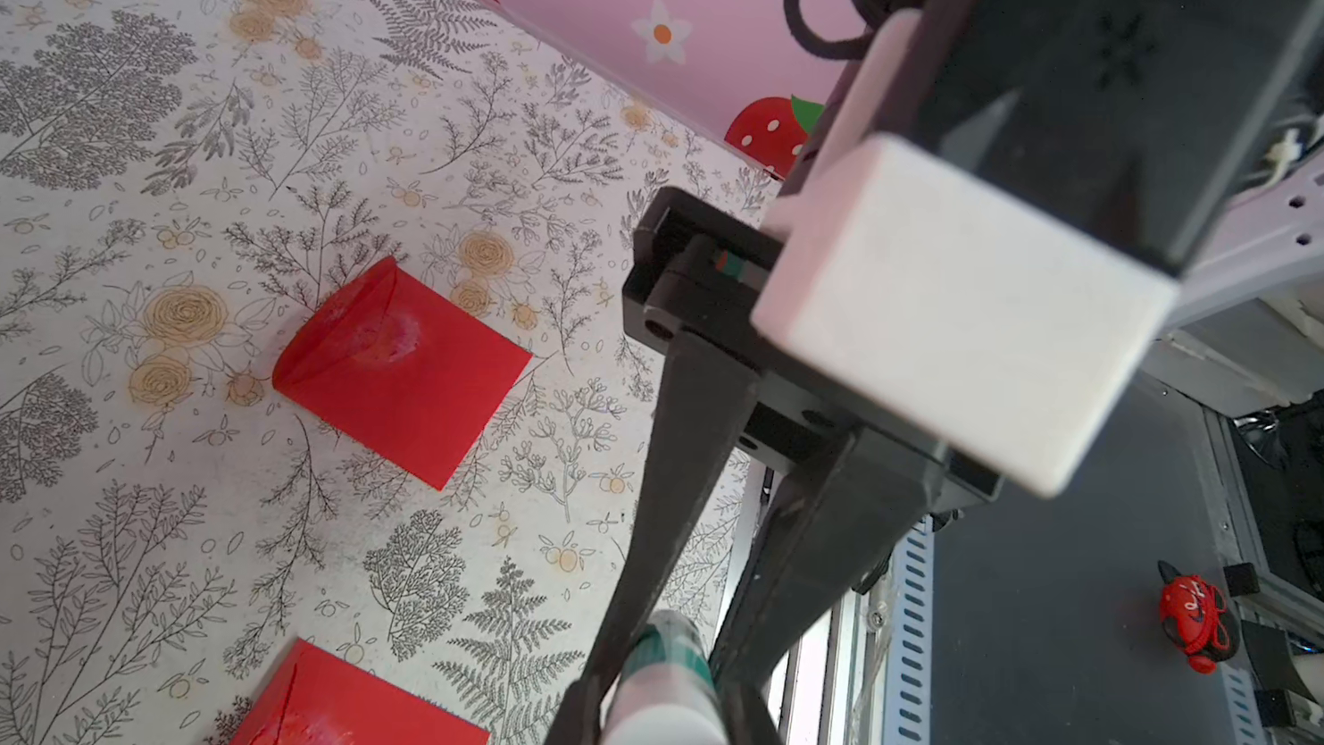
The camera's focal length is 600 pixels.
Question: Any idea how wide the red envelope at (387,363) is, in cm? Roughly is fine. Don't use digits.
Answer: twelve centimetres

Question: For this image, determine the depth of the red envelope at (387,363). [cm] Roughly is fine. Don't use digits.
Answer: thirty-eight centimetres

